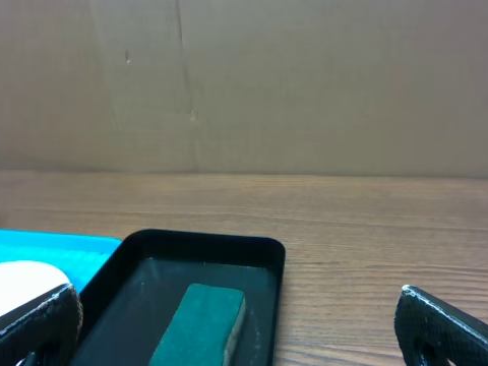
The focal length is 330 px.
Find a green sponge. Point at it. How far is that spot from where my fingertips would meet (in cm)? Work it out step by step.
Where the fingertips would meet: pixel (235, 302), depth ≈ 9.5 cm
Green sponge: pixel (199, 339), depth ≈ 26.7 cm
Ahead = object depth − fingertip depth = 26.7 − 9.5 = 17.2 cm
Right of the fingertips ≈ -2.9 cm
Down from the fingertips ≈ 9.3 cm
Total distance = √(ahead² + right² + down²) = √(17.2² + (-2.9)² + 9.3²) = 19.8 cm
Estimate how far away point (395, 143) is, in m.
0.568
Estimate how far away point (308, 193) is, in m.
0.552
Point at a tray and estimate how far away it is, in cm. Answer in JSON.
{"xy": [163, 259], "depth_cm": 40.3}
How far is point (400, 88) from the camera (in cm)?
52.7
